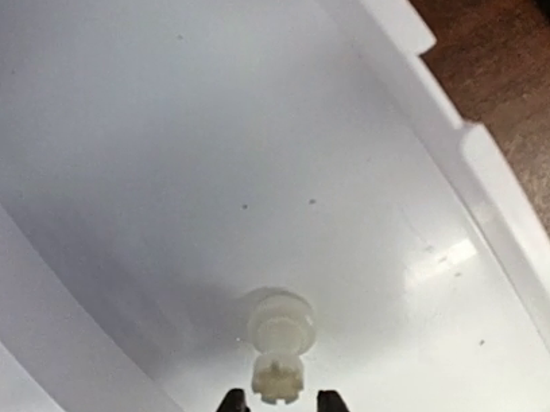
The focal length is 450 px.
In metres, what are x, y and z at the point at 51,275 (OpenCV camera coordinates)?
(-0.062, 0.020, 0.115)

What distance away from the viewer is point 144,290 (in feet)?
0.378

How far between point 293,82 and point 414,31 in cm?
4.3

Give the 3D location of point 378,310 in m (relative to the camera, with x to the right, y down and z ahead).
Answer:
(0.026, 0.027, 0.113)

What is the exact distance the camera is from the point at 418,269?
0.109 metres

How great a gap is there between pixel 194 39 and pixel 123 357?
88 mm

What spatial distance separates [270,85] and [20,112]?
0.066 metres

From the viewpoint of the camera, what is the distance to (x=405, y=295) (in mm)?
111

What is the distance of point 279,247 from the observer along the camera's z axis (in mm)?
109

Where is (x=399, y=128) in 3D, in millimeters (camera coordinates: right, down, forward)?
(28, -17, 100)

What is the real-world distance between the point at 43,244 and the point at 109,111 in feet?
0.140

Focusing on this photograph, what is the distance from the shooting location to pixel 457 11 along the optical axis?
0.309ft

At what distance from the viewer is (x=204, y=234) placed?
11.0cm

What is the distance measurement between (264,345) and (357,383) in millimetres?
33

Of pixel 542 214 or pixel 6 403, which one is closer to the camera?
pixel 542 214

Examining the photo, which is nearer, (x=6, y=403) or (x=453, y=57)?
(x=453, y=57)

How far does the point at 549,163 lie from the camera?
0.103 metres

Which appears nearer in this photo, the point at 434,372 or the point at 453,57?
the point at 453,57

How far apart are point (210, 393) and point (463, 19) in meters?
0.120

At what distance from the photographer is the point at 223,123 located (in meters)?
0.102

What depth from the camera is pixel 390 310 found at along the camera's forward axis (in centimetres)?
11.2
